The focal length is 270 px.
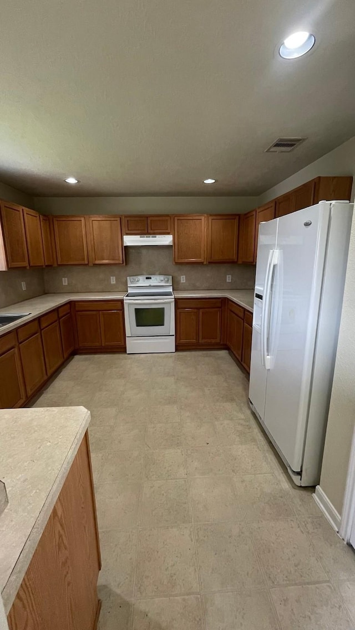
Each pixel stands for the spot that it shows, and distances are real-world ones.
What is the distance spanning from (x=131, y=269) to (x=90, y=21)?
3.41m

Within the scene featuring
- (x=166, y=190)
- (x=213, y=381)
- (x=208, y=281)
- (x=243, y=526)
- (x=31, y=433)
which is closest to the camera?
(x=31, y=433)

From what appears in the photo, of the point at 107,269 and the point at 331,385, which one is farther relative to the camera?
the point at 107,269

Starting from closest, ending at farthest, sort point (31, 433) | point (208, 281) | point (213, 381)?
point (31, 433), point (213, 381), point (208, 281)

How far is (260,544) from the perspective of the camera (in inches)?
54.4

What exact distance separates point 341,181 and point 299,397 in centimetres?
179

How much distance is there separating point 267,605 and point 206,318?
313cm

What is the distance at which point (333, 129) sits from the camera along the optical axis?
203 cm

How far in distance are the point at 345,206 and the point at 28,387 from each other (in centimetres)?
293

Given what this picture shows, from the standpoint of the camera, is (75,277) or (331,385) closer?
(331,385)

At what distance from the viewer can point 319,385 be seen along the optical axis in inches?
62.3

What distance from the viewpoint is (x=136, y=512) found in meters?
1.57

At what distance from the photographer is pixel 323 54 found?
1.27 m

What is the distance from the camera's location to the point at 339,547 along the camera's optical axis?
1.37 m

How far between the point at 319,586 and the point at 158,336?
3107 millimetres

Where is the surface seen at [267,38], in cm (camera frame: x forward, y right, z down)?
(118, 40, -123)

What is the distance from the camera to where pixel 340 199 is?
2.19 meters

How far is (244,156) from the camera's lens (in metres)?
2.55

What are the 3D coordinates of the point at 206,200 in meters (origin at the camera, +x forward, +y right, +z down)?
(4.30, 0.47, -1.86)

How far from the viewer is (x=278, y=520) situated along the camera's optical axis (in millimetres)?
1506

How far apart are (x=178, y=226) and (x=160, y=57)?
2752 millimetres

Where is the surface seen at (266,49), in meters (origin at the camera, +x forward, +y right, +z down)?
(1.24, 0.42, -1.25)
